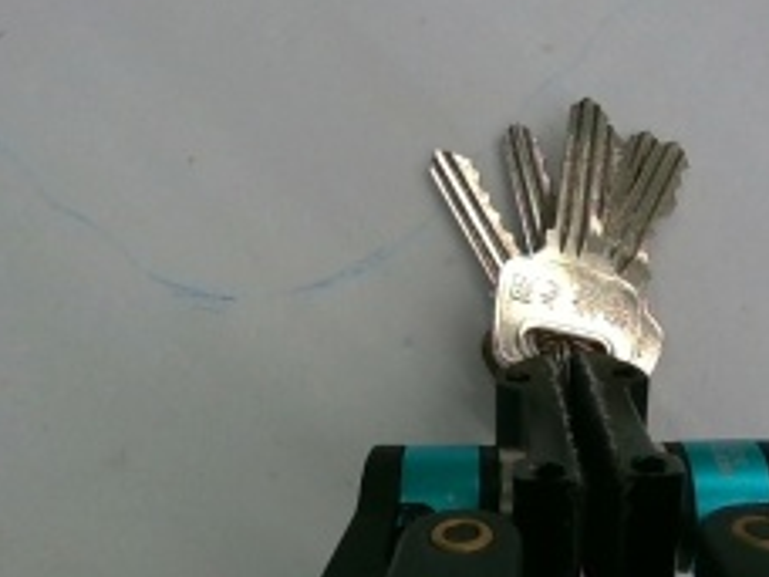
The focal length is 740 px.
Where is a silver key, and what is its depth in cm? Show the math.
Position in the image: (450, 167)
Opposite edges: (442, 154), (503, 262)
Span in pixels = sqrt((503 - 442)^2 + (262 - 154)^2) = 124 px
Real span ≈ 2.2 cm
Depth = focal length * real span / span in pixels = 740 * 2.2 / 124 = 13.1 cm
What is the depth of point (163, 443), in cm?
11.3
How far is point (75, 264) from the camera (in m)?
0.117
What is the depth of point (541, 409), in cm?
8.8
